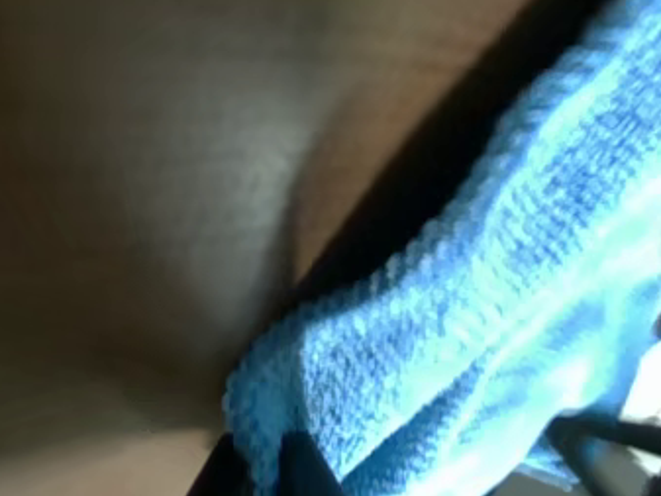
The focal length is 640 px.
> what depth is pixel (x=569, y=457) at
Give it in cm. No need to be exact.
Looks like 31 cm.
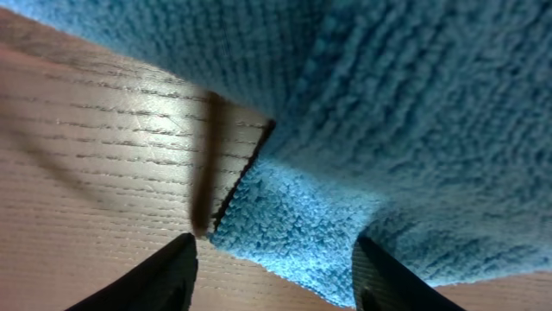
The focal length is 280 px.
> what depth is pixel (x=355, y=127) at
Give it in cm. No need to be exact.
Looks like 7 cm.
